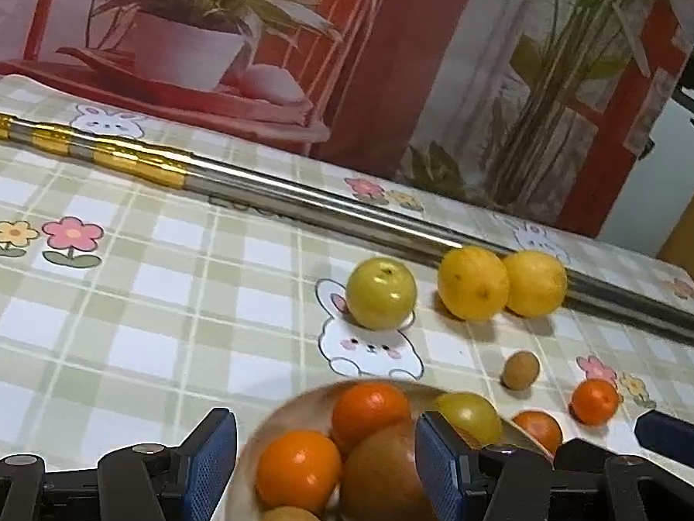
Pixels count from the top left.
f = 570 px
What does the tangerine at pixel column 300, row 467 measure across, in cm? 3.4 cm
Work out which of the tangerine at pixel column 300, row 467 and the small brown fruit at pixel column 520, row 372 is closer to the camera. the tangerine
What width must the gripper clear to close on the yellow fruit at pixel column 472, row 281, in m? 0.053 m
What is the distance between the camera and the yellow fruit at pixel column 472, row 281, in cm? 39.6 cm
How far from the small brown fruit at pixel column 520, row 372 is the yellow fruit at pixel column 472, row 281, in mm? 72 mm
